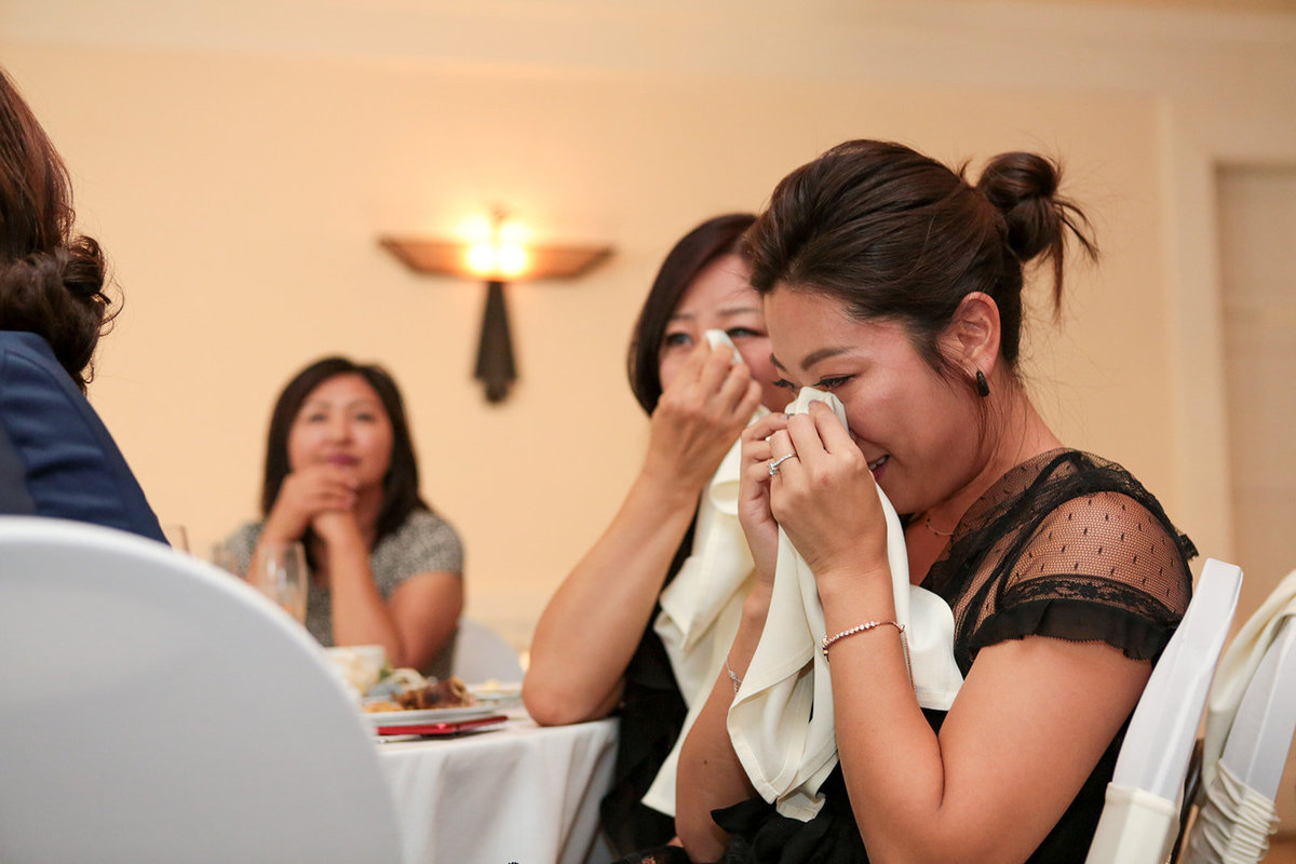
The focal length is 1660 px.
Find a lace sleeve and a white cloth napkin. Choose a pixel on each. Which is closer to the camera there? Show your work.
Lace sleeve: at (1093, 579), depth ≈ 104.2 cm
White cloth napkin: at (704, 603), depth ≈ 132.0 cm
Comparison: 104.2 < 132.0
Closer: lace sleeve
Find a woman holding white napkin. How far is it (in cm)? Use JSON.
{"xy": [657, 520], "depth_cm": 137.0}
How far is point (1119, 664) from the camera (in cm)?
103.1
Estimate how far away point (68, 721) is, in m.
0.783
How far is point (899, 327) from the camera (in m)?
1.150
